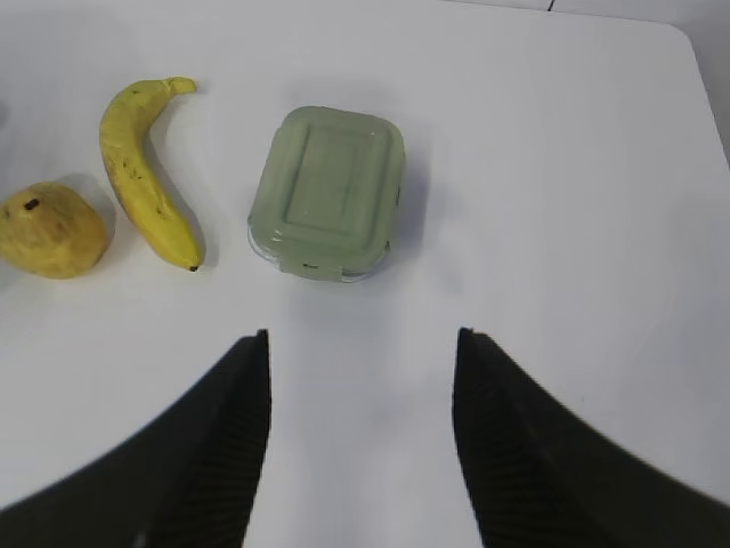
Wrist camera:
Using the lunch box at (x=327, y=188) as the anchor, say whether the banana is right or left of it in the image. Format: JSON
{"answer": "left"}

Is the measured width of the lunch box at (x=327, y=188) below 5 cm? Format: JSON
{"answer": false}

